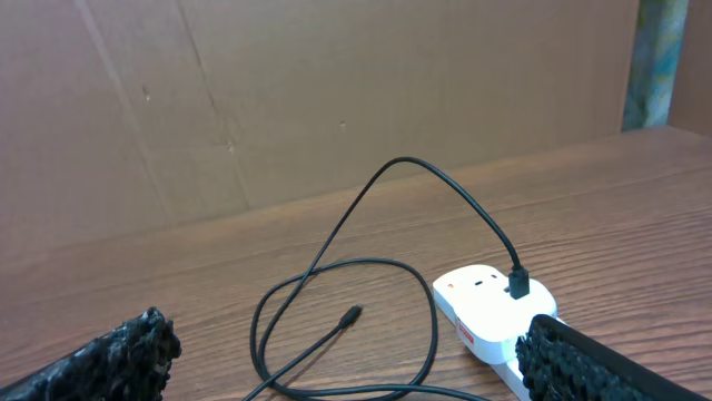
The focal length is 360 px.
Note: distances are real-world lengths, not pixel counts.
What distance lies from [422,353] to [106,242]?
0.612m

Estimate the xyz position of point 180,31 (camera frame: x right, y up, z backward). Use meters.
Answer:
(-0.255, 0.248, -0.532)

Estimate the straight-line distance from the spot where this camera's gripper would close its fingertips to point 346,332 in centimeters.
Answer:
26.1

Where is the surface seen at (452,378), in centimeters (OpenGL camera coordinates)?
(7.6, -13.7, -27.6)

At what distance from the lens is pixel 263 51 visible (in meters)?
0.547

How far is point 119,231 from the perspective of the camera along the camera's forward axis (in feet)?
2.152

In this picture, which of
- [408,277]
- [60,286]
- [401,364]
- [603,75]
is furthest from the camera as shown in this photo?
[603,75]

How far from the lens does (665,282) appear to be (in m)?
0.315

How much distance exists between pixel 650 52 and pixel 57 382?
77.5 cm

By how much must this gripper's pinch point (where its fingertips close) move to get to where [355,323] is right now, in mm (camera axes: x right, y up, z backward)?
(3, -85, -252)

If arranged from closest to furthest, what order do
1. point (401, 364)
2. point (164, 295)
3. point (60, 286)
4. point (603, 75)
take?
point (401, 364) → point (164, 295) → point (60, 286) → point (603, 75)

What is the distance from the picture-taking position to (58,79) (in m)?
0.551

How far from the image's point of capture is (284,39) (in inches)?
21.32

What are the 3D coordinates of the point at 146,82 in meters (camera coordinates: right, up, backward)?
(-0.322, 0.181, -0.558)

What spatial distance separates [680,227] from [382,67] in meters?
0.422

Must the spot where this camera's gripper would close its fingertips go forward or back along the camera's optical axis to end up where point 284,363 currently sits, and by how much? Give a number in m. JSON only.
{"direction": "forward", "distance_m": 0.227}

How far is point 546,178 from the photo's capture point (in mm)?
523

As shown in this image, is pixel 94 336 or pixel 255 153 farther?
pixel 255 153

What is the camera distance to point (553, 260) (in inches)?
14.52

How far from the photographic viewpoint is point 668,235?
36.6 centimetres

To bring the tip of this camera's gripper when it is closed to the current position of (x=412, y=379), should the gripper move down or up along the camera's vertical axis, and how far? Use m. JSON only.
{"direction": "down", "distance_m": 0.107}

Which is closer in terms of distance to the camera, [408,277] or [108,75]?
[408,277]

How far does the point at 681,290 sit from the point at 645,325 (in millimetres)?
59

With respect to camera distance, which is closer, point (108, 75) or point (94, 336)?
point (94, 336)

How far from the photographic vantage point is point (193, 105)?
575mm

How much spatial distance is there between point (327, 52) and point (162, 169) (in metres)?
0.340

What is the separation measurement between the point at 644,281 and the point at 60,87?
79.3cm
